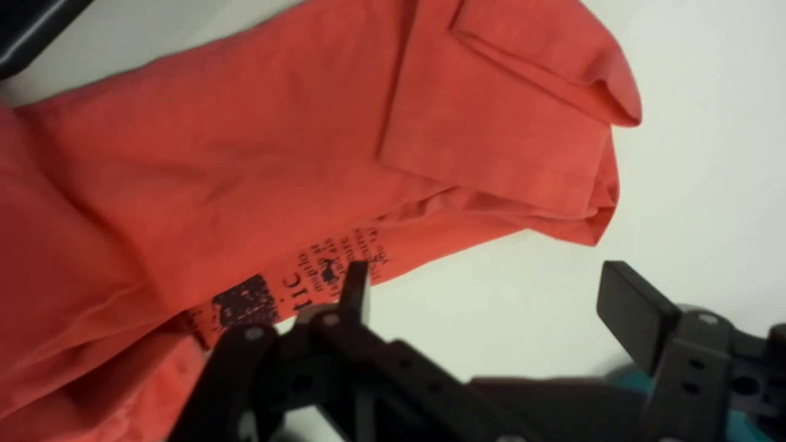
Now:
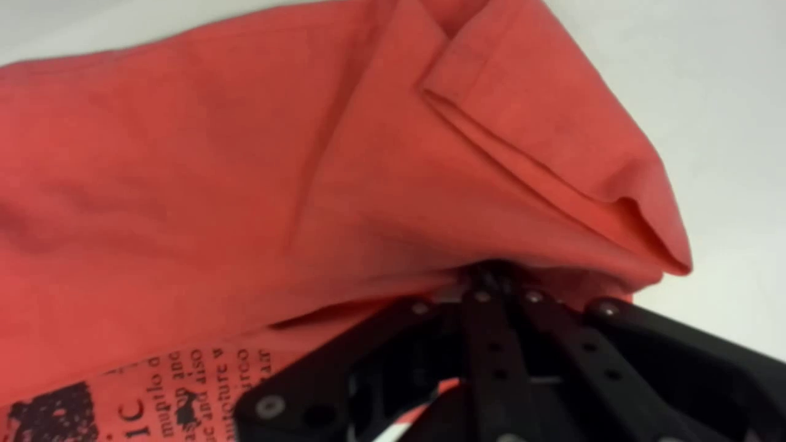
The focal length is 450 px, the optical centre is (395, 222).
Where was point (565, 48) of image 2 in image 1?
out of view
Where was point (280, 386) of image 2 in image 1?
on the gripper
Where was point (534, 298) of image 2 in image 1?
on the gripper
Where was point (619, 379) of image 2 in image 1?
on the gripper
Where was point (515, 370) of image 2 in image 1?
on the gripper
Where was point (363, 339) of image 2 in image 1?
on the gripper
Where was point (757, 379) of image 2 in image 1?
on the gripper
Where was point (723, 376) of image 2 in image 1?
on the gripper
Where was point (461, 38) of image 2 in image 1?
out of view
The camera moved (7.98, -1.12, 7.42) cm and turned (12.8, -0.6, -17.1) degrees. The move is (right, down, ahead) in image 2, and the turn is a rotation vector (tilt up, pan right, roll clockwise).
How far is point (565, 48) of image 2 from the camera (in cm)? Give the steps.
In image 1: out of view, so can't triangulate
Estimated depth ≈ 14.5 cm
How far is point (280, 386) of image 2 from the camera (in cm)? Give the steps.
In image 1: it moves with the camera, so can't triangulate
Estimated depth ≈ 9.2 cm
